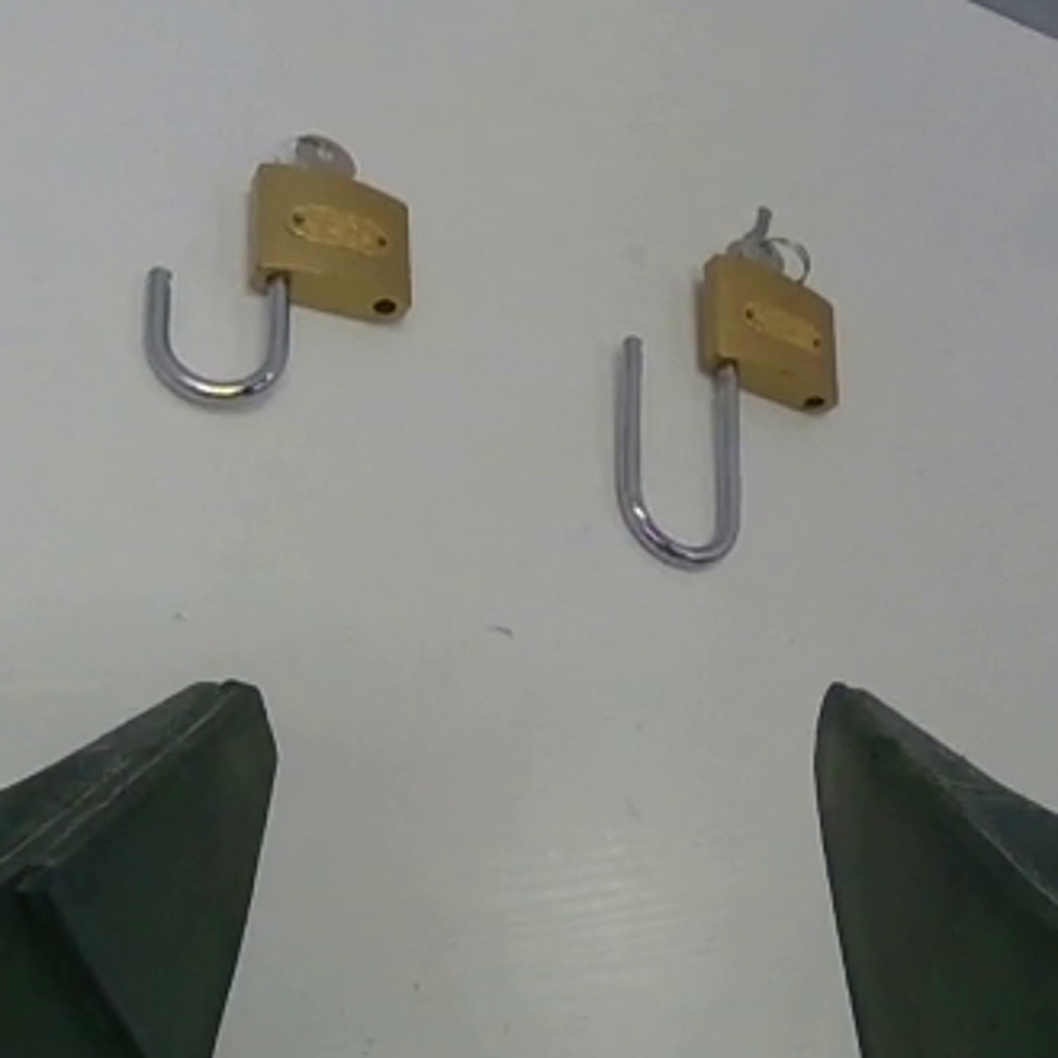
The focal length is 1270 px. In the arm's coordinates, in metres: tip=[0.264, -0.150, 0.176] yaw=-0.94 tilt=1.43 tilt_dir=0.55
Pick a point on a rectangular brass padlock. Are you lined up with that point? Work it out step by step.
Rectangular brass padlock: pixel (329, 233)
Going straight down, the gripper lands at: (157, 969)
Error right in the image: about 0.010 m
Error up in the image: about 0.209 m
Image right, in the arm's axes = (cos(yaw), sin(yaw)) = (cos(-0.94), sin(-0.94)) = (0.590, -0.808)
Image up, in the arm's axes = (-sin(yaw), cos(yaw)) = (0.808, 0.590)
Move = error right * image right + error up * image up = 0.010 * (0.590, -0.808) + 0.209 * (0.808, 0.590) = (0.175, 0.115) m
Target = tip + move = (0.264, -0.150) + (0.175, 0.115) = (0.439, -0.035) m
Length of the move = sqrt(0.175^2 + 0.115^2) = 0.209 m
Lined up (within 0.02 m)? 0.209 >= 0.02, so no
